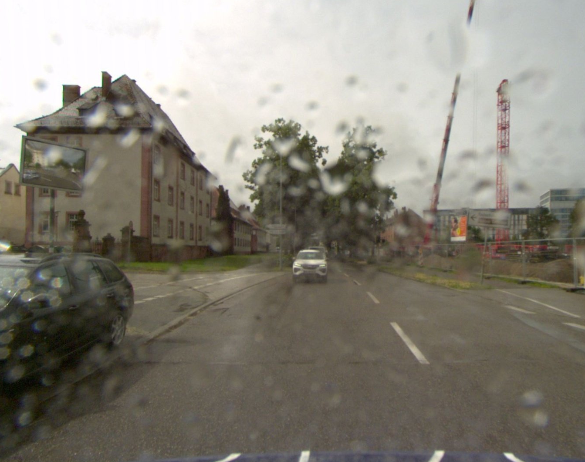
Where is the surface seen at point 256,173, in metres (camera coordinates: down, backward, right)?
(-4.75, -33.57, -2.99)

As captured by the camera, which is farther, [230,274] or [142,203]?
[142,203]

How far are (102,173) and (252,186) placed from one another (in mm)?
13287

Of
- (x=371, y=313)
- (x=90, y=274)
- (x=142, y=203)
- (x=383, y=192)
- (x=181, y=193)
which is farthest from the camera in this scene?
(x=181, y=193)

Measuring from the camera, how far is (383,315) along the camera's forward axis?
31.2 feet

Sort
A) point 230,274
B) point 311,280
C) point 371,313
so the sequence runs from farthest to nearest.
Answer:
1. point 230,274
2. point 311,280
3. point 371,313

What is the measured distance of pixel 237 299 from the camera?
13.2 metres

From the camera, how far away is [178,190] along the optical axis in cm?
4281

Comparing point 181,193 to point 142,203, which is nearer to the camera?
point 142,203

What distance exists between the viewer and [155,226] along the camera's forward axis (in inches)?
1434

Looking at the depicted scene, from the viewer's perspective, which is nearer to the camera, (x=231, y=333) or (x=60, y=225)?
(x=231, y=333)

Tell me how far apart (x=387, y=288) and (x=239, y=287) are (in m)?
6.14

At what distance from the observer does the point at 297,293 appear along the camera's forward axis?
14.4 meters

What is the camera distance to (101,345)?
570 centimetres

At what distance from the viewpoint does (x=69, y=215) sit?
3555cm

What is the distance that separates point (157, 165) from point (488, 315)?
3343 centimetres

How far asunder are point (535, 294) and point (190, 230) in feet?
128

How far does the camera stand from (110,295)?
6134mm

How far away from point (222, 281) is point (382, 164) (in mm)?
34730

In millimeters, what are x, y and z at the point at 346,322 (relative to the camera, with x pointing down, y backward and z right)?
(2076, -8888, 1221)

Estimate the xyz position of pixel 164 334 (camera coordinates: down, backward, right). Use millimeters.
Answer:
(2032, -7750, -2522)

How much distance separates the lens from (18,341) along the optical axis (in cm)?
397

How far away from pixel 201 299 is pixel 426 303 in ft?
23.2
